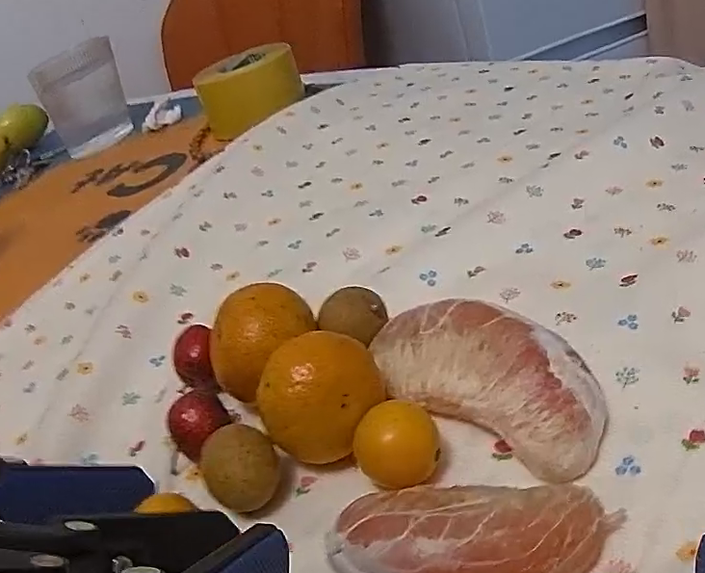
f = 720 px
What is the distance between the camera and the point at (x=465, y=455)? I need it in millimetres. It's about 208 mm away.
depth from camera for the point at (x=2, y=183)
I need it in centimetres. Around 70.5 cm.
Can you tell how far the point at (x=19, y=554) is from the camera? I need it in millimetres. The depth is 127 mm.
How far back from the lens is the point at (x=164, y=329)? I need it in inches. It's roughly 12.7 in from the lens.
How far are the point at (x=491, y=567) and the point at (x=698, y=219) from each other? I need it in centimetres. Somewhere around 18.7 cm.
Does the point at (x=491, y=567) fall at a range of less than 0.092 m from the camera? no
